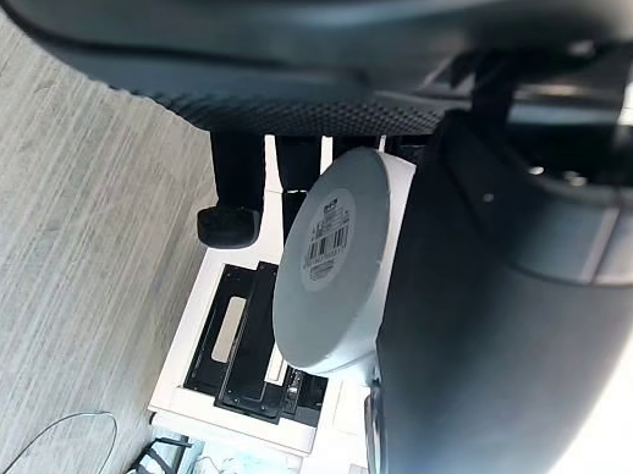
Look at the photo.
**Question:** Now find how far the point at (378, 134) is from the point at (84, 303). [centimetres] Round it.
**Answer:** 125 centimetres

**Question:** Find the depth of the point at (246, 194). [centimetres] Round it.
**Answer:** 14 centimetres

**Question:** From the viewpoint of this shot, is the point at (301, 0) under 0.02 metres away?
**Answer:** nope

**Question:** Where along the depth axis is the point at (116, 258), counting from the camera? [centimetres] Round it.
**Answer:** 120 centimetres

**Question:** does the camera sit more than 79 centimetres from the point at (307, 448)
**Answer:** yep

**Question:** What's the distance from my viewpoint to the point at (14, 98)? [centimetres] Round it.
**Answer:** 81 centimetres

